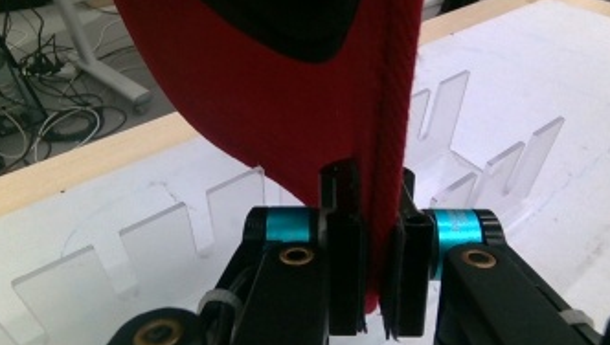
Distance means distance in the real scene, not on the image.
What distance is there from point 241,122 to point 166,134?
0.217m

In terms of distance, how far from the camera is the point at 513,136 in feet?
0.998

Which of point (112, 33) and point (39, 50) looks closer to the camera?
point (39, 50)

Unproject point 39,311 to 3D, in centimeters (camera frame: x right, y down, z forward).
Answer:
(-10.4, 5.4, 16.0)

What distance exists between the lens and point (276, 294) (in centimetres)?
6.3

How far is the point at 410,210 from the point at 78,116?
1.621 metres

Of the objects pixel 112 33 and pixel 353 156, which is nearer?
pixel 353 156

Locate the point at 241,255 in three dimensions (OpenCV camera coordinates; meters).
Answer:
(-0.013, 0.017, 0.084)

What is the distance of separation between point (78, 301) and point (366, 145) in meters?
0.152

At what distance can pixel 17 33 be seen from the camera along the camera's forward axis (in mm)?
2015

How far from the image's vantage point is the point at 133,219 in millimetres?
259

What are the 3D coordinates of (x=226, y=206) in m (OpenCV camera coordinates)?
(-0.036, 0.016, 0.188)

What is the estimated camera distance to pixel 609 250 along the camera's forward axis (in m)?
0.225

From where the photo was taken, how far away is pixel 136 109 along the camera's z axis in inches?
57.47

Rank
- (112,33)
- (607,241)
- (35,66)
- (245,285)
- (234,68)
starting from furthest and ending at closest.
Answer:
(112,33), (35,66), (607,241), (234,68), (245,285)

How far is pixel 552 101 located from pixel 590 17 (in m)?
0.219

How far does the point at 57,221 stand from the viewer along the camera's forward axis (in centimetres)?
26.0

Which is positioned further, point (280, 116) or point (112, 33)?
point (112, 33)

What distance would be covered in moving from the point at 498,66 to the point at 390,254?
36.4 cm

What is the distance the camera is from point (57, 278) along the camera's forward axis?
15.6 cm

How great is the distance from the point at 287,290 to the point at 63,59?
6.569 feet

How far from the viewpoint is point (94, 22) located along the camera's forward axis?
6.704 ft

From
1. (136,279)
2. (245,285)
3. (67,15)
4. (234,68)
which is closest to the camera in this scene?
(245,285)
